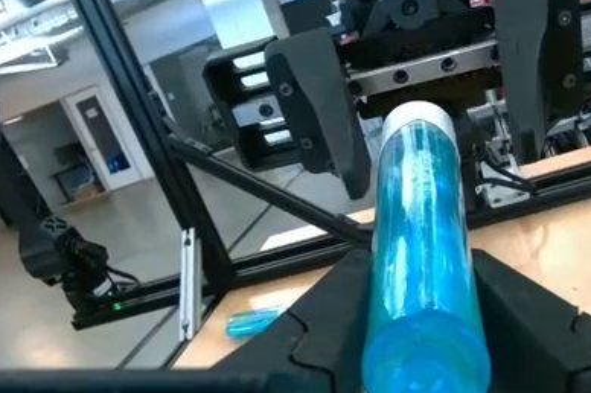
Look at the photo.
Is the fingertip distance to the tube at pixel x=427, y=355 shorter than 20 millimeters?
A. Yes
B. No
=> B
